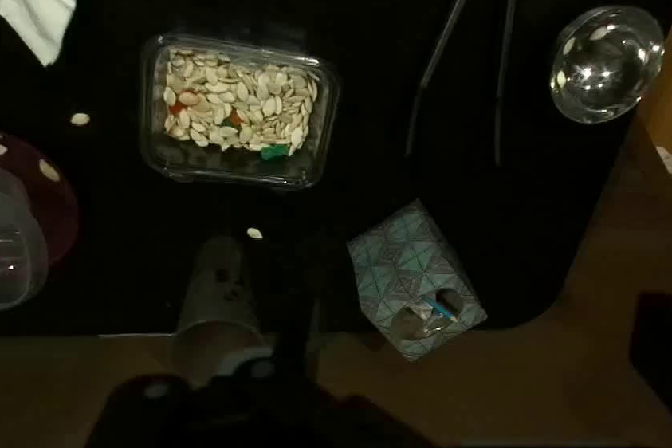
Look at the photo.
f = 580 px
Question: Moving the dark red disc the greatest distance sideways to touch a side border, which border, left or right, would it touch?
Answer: right

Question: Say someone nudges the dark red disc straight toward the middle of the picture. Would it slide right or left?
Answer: right

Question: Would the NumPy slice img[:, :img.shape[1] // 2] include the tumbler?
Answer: yes

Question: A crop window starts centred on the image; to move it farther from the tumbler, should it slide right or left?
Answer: right

